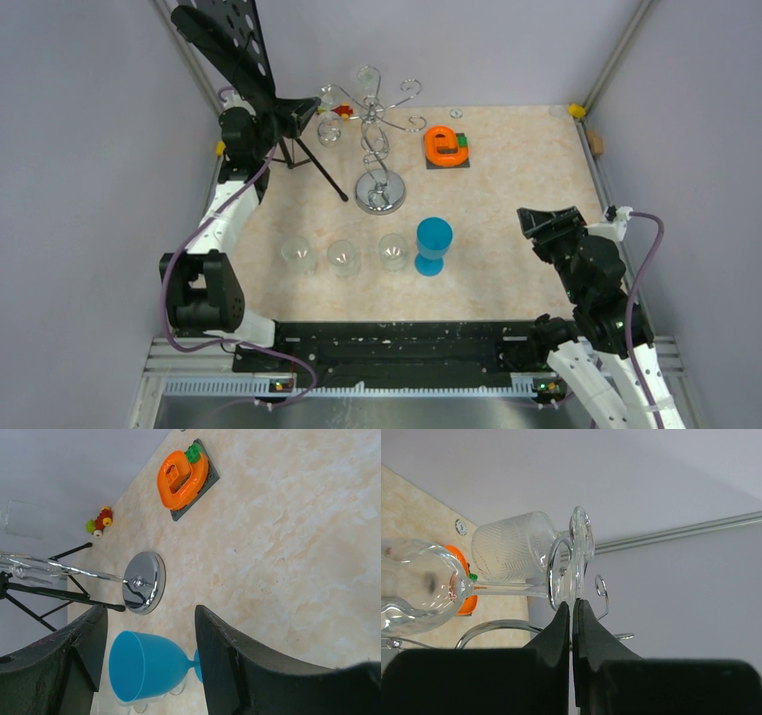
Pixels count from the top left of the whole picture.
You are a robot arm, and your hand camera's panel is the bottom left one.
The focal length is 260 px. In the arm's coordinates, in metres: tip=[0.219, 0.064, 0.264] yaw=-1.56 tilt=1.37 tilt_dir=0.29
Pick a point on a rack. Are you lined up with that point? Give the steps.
Rack: pixel (141, 583)
Spot straight below the gripper: (328, 640)
Error right in the picture ≈ -0.333 m
Error up in the picture ≈ 0.153 m
Picture right, in the arm's axes = (cos(yaw), sin(yaw)) = (cos(-1.56), sin(-1.56)) = (0.011, -1.000)
Picture up, in the arm's axes = (-sin(yaw), cos(yaw)) = (1.000, 0.011)
Move = error right × picture right + error up × picture up = -0.333 × (0.011, -1.000) + 0.153 × (1.000, 0.011) = (0.149, 0.335) m
New position = tip + move = (0.219, 0.064) + (0.149, 0.335) = (0.368, 0.399) m
Length of the move = √(0.149² + 0.335²) = 0.367 m
Lined up (within 0.02 m)? 0.367 ≥ 0.02, so no
